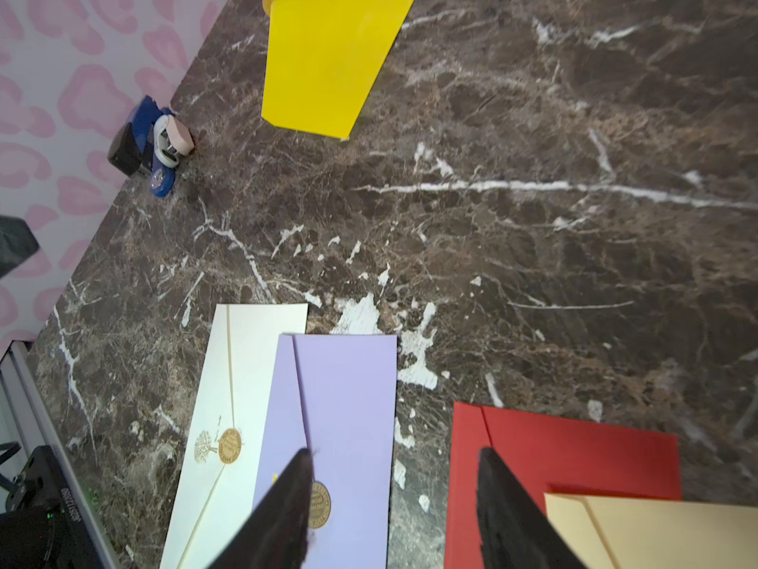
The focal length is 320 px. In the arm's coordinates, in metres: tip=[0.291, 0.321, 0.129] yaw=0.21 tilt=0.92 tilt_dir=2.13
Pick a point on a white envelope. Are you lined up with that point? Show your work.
White envelope: pixel (213, 500)
Where the gripper would land if it went straight down: (470, 444)
Error right in the image ≈ -0.210 m
Error up in the image ≈ -0.046 m
Image right, in the arm's axes = (cos(yaw), sin(yaw)) = (cos(0.21), sin(0.21)) = (0.978, 0.208)
Image up, in the arm's axes = (-sin(yaw), cos(yaw)) = (-0.208, 0.978)
Move = error right × image right + error up × image up = -0.210 × (0.978, 0.208) + (-0.046) × (-0.208, 0.978) = (-0.196, -0.089) m
Target = tip + move = (0.291, 0.321) + (-0.196, -0.089) = (0.095, 0.232) m
Length of the move = √((-0.196)² + (-0.089)²) = 0.215 m
Lined up (within 0.02 m)? 0.215 ≥ 0.02, so no
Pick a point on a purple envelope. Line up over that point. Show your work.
Purple envelope: pixel (330, 413)
Where the gripper would land if it went straight down: (470, 444)
Error right in the image ≈ -0.102 m
Error up in the image ≈ 0.017 m
Image right, in the arm's axes = (cos(yaw), sin(yaw)) = (cos(0.21), sin(0.21)) = (0.978, 0.208)
Image up, in the arm's axes = (-sin(yaw), cos(yaw)) = (-0.208, 0.978)
Move = error right × image right + error up × image up = -0.102 × (0.978, 0.208) + 0.017 × (-0.208, 0.978) = (-0.103, -0.005) m
Target = tip + move = (0.291, 0.321) + (-0.103, -0.005) = (0.188, 0.316) m
Length of the move = √((-0.103)² + (-0.005)²) = 0.103 m
Lined up already (within 0.02 m)? 0.103 ≥ 0.02, so no
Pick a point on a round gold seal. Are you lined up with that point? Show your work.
Round gold seal: pixel (230, 441)
Where the gripper would land if it went straight down: (470, 444)
Error right in the image ≈ -0.199 m
Error up in the image ≈ -0.005 m
Image right, in the arm's axes = (cos(yaw), sin(yaw)) = (cos(0.21), sin(0.21)) = (0.978, 0.208)
Image up, in the arm's axes = (-sin(yaw), cos(yaw)) = (-0.208, 0.978)
Move = error right × image right + error up × image up = -0.199 × (0.978, 0.208) + (-0.005) × (-0.208, 0.978) = (-0.194, -0.046) m
Target = tip + move = (0.291, 0.321) + (-0.194, -0.046) = (0.097, 0.275) m
Length of the move = √((-0.194)² + (-0.046)²) = 0.199 m
Lined up (within 0.02 m)? 0.199 ≥ 0.02, so no
